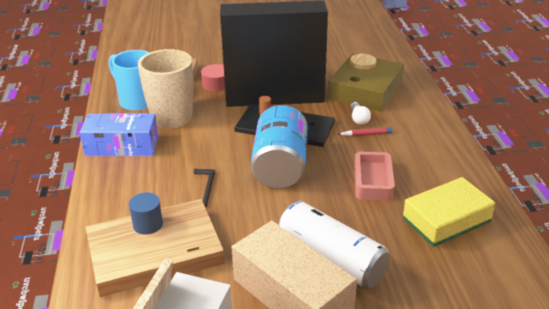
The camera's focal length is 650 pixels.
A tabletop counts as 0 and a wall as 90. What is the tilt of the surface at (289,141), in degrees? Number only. 25
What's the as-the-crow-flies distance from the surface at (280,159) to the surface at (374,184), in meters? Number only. 0.138
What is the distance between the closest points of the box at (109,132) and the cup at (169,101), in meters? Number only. 0.020
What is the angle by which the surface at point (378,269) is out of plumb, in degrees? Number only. 0
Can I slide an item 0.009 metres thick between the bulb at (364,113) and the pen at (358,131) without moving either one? yes
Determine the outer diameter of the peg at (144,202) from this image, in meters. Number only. 0.038
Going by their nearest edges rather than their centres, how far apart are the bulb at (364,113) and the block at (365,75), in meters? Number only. 0.020
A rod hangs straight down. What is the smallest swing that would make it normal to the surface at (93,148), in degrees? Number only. 90
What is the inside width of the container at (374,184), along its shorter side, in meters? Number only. 0.038
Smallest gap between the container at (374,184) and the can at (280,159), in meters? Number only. 0.072
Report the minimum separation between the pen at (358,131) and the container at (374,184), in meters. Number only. 0.067
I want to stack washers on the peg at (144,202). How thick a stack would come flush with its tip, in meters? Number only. 0.037
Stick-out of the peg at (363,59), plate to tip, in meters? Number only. 0.007
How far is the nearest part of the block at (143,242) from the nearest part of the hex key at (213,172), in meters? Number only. 0.008
